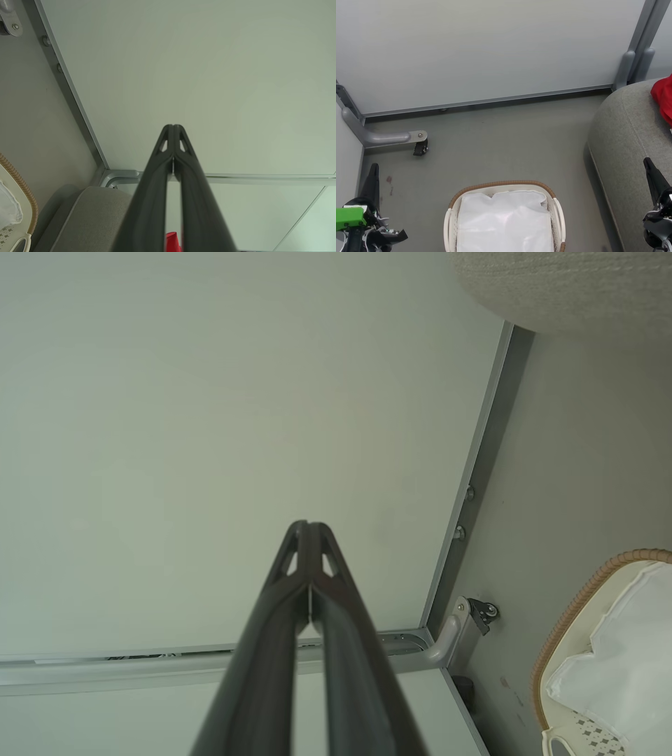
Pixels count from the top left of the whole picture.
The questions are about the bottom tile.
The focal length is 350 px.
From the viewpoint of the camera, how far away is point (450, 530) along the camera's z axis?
0.81 metres

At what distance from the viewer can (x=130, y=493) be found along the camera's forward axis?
0.61 metres

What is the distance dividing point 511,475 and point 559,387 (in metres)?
0.18

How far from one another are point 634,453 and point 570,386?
0.507 feet

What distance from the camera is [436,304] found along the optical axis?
0.56 m

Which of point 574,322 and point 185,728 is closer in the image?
point 574,322

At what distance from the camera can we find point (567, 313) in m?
0.23

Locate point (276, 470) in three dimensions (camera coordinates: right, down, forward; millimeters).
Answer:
(-116, -66, 656)

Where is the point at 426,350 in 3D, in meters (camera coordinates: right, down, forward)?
(0.153, -0.261, 0.596)

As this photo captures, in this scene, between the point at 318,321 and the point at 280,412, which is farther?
the point at 280,412

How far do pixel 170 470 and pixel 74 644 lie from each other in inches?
21.85

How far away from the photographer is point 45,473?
558mm

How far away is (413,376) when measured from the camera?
61.4 centimetres

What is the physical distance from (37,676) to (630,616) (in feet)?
3.40

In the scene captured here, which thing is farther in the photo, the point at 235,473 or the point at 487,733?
the point at 487,733

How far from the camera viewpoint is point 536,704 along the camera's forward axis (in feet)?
1.50

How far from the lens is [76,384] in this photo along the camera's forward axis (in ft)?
1.67
